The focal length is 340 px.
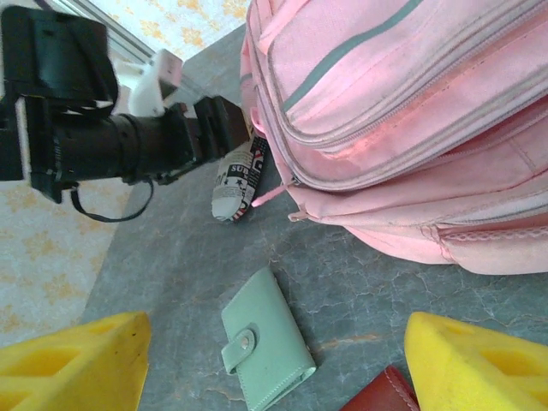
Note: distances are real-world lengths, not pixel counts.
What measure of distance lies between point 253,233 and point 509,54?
0.922 feet

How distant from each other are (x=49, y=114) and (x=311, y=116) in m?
0.19

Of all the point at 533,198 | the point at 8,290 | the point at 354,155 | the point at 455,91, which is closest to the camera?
the point at 533,198

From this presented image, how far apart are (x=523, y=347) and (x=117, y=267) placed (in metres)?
0.62

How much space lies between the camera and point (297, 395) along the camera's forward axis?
0.26 metres

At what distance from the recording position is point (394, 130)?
0.642 feet

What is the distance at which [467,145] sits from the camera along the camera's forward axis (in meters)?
0.19

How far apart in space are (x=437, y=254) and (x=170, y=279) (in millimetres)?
355

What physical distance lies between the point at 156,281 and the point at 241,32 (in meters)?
0.48

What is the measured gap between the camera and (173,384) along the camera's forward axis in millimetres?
367

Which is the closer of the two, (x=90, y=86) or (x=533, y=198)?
(x=533, y=198)

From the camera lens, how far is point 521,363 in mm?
70

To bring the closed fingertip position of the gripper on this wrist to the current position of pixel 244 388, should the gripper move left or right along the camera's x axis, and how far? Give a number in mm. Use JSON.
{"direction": "left", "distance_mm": 29}

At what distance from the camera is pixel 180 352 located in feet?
1.25

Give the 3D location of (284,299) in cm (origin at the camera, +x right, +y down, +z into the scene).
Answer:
(0.7, 9.0, 31.0)

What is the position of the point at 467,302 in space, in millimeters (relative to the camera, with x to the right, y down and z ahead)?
(121, 64, 213)

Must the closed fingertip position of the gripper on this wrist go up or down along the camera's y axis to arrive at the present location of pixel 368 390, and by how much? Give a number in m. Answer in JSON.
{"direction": "down", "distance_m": 0.089}

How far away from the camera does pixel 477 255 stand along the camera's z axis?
182mm

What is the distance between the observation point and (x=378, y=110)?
0.625 ft

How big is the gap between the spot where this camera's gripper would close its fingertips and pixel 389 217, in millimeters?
123

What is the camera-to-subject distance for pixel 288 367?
0.862 ft

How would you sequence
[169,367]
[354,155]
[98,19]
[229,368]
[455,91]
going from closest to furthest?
[455,91]
[354,155]
[229,368]
[169,367]
[98,19]

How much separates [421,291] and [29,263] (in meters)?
0.69

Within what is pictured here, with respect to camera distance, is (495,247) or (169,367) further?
(169,367)

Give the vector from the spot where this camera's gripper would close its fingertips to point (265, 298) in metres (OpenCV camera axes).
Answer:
(-0.012, 0.053, 0.214)

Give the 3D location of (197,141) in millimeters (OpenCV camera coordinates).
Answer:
(-76, -58, 319)

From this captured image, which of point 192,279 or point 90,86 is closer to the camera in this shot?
point 90,86
